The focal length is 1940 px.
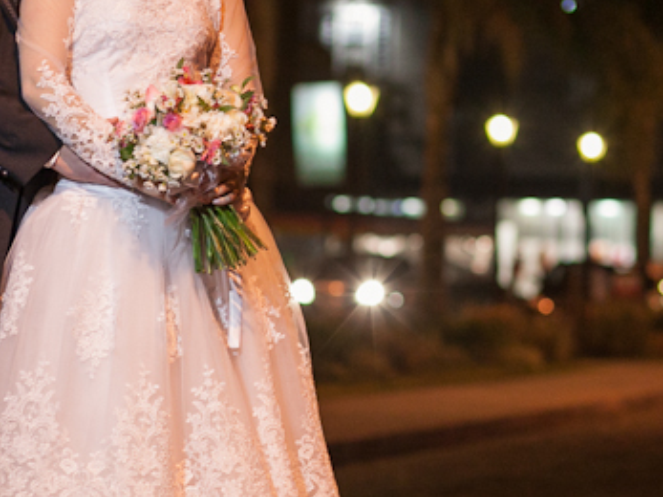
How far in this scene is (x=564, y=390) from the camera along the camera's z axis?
21100mm

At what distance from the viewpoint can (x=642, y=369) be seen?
25866mm

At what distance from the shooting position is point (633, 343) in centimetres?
2936

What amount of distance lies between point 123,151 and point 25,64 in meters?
0.45

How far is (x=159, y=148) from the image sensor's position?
5.18 m

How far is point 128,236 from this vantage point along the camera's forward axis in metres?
5.43

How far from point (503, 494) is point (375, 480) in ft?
4.37

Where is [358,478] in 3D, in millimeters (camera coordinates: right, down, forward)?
(189, 1606, 13607)

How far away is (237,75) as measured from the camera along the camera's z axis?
18.4 ft

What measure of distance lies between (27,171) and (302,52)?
59918mm

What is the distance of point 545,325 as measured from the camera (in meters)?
27.6

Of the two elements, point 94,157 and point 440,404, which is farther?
point 440,404

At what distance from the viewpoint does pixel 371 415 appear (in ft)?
56.1

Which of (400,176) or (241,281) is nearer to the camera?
(241,281)

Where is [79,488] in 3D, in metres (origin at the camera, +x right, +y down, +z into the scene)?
(-0.66, 0.63, 5.19)

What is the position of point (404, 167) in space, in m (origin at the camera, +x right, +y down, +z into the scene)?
(2.45, -2.74, 65.22)

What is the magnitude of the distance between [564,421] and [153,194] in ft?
46.1

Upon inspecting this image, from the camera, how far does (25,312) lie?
17.7 feet

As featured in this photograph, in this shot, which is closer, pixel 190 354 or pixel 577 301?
pixel 190 354

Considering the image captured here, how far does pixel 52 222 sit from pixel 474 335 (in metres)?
20.8

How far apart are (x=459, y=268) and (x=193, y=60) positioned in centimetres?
3957

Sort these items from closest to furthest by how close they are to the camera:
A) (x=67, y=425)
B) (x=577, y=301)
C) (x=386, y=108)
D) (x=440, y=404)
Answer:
(x=67, y=425) < (x=440, y=404) < (x=577, y=301) < (x=386, y=108)

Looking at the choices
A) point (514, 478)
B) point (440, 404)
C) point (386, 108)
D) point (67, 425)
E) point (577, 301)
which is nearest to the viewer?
point (67, 425)
